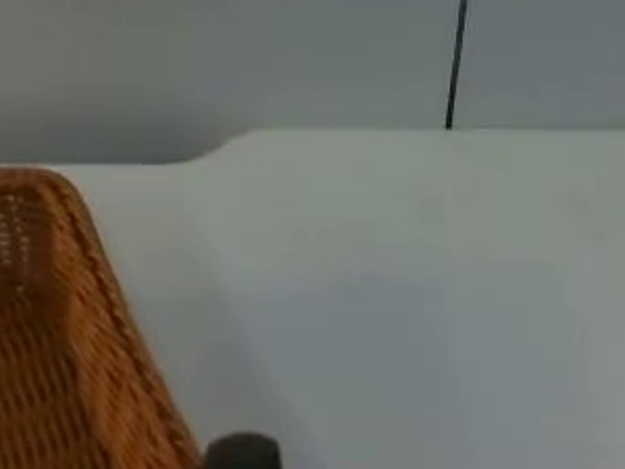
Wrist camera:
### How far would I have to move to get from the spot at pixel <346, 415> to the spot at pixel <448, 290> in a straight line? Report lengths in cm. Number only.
9.3

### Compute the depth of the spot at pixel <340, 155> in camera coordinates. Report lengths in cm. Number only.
72.3

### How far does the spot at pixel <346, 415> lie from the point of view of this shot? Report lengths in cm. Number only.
60.8

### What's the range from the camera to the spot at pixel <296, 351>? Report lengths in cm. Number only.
63.3

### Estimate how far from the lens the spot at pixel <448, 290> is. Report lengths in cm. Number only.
65.8

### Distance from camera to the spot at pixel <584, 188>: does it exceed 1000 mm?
No.

